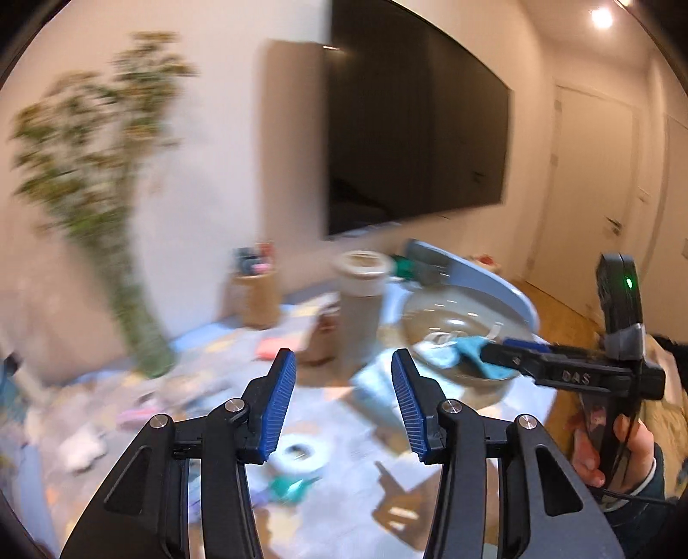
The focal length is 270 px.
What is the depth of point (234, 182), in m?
0.429
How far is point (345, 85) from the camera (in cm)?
37.2
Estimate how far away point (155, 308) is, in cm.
41.7
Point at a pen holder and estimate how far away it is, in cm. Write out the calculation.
Location: (261, 311)
Endpoints: (242, 304), (281, 296)
Size in the image = √((281 - 242)² + (304 - 296)²) = 40 px
Actual size ≈ 7.6 cm
Distance from the camera = focal length × actual size / size in the image = 270 × 7.6 / 40 = 51.3 cm
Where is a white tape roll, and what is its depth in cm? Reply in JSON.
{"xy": [302, 457], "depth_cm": 28.5}
